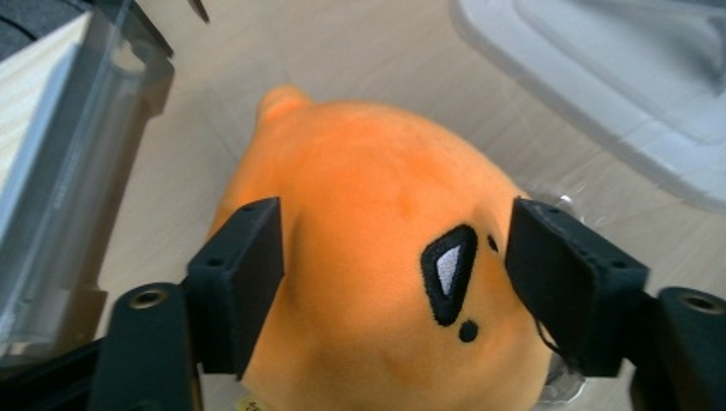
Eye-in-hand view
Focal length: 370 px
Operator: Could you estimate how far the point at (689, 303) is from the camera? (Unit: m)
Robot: 0.063 metres.
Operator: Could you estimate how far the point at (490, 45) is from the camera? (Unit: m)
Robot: 0.258 metres.
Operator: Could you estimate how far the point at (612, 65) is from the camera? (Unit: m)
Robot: 0.259 metres.
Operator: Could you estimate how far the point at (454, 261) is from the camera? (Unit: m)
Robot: 0.097 metres.
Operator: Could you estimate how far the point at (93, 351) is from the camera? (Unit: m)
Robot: 0.063 metres.
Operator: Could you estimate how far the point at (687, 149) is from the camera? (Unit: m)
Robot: 0.245 metres.
